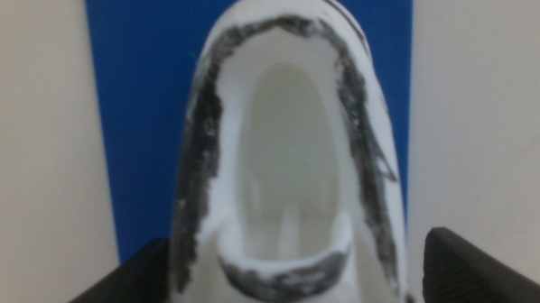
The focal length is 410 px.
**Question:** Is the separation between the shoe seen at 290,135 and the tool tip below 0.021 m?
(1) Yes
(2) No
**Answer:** 2

